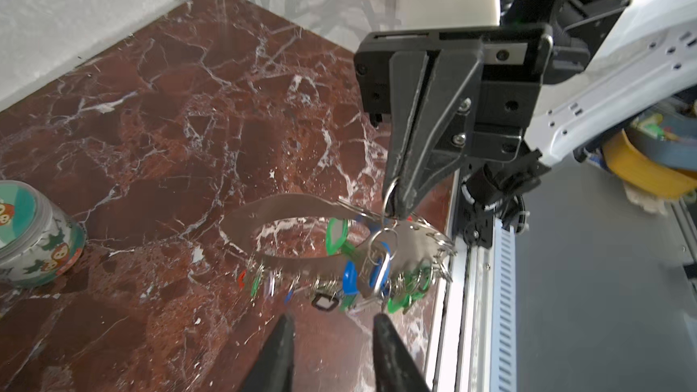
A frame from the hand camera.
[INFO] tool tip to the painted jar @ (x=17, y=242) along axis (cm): 15
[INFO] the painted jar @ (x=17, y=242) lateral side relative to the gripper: left
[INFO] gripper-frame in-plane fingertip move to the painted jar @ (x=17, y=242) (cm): left: 30; down: 8
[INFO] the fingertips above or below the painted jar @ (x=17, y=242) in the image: below
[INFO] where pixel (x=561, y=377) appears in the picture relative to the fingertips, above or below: below
